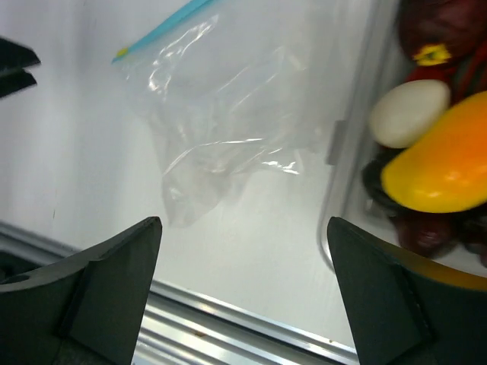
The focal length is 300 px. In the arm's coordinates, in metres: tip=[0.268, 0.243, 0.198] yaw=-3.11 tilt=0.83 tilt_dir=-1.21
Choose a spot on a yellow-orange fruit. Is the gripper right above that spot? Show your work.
Yellow-orange fruit: pixel (441, 171)
Where the gripper would land: (303, 186)
Error right in the picture ≈ 0.108 m
Error up in the picture ≈ 0.022 m
Picture right, in the arm's axes = (cos(yaw), sin(yaw)) = (cos(-3.11), sin(-3.11)) = (-1.000, -0.032)
Picture up, in the arm's axes = (-sin(yaw), cos(yaw)) = (0.032, -1.000)
Move = error right × picture right + error up × picture up = 0.108 × (-1.000, -0.032) + 0.022 × (0.032, -1.000) = (-0.107, -0.025) m
Target = tip + move = (0.268, 0.243) + (-0.107, -0.025) = (0.161, 0.218) m
Distance to move = √((-0.107)² + (-0.025)²) = 0.110 m
Lined up (within 0.02 m)? 0.110 ≥ 0.02, so no
